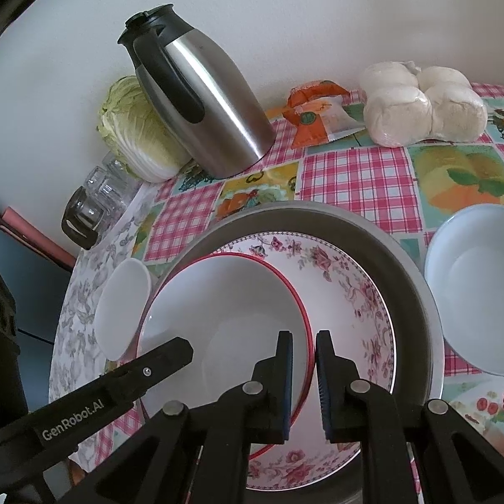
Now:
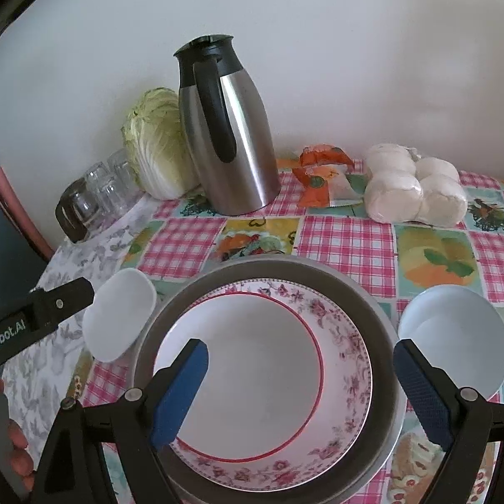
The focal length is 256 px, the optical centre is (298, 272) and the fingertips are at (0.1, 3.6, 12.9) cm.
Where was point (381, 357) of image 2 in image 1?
[406, 311]
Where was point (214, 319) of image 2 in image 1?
[192, 294]
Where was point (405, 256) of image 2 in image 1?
[426, 180]
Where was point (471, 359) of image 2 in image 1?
out of view
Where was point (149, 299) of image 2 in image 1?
[145, 285]
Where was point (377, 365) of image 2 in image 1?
[402, 322]
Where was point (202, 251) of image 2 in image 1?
[202, 222]
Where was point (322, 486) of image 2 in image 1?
[336, 485]
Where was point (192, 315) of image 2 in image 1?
[166, 293]
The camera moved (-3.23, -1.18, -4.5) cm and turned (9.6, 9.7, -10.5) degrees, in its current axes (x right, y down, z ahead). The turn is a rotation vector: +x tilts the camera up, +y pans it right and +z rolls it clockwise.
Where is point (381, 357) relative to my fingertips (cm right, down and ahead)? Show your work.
Match in image 1: (406, 311)
Lens distortion: small
Without the rotation = (406, 311) rotated by (-9.6, -9.7, 10.5) degrees = (349, 368)
Shift in x = 349 - 381 = -32 px
Pixels from centre = 349 - 298 = 51 px
Depth = (focal length * move right - pixels from centre * move ahead) / shift = (256 * (-3.23) - 51 * (-4.5)) / (-32) = (-826.88 - (-229.5)) / (-32) = -597.38 / (-32) = 18.7 cm
Right of the camera: about 6.5 cm
Down from the camera: about 6.7 cm
From the fingertips = (right, down, depth) - fingertips = (6.5, 6.7, 18.7) - (0.1, 3.6, 12.9) = (6.4, 3.1, 5.8) cm
If I closed now, would that point be between the fingertips? no
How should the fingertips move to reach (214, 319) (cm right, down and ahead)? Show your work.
Match in image 1: (192, 294)
Lens distortion: small
Without the rotation = (192, 294) rotated by (-9.6, -9.7, 10.5) degrees = (127, 316)
Shift in x = 127 - 214 = -87 px
Pixels from centre = 127 - 298 = -171 px
Depth = (focal length * move right - pixels from centre * move ahead) / shift = (256 * (-3.23) - (-171) * (-4.5)) / (-87) = (-826.88 - 769.5) / (-87) = -1596.38 / (-87) = 18.3 cm
Right of the camera: about -6.4 cm
Down from the camera: about 3.6 cm
From the fingertips = (right, down, depth) - fingertips = (-6.4, 3.6, 18.3) - (0.1, 3.6, 12.9) = (-6.5, 0.0, 5.4) cm
If I closed now, would that point be between the fingertips? no
